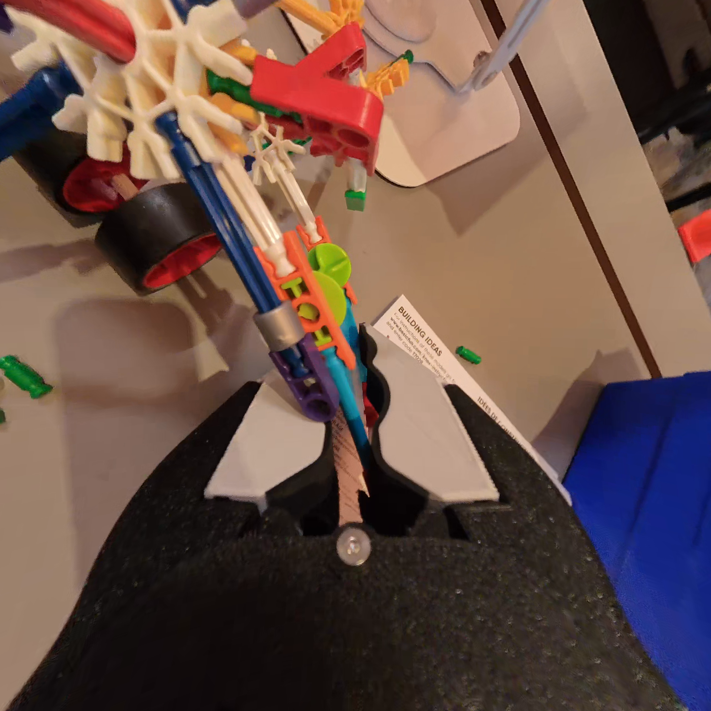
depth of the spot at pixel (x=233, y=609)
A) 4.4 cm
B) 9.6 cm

A) 4.4 cm

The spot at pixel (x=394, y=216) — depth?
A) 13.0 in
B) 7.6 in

B) 7.6 in

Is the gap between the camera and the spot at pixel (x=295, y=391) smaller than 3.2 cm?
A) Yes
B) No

B) No

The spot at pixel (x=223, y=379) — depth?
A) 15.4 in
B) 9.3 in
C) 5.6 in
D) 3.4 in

C) 5.6 in

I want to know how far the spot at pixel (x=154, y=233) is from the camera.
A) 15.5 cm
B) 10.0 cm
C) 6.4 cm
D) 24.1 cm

B) 10.0 cm

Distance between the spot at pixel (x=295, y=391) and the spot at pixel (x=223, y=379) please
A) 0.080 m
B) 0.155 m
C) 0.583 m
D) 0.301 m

A) 0.080 m

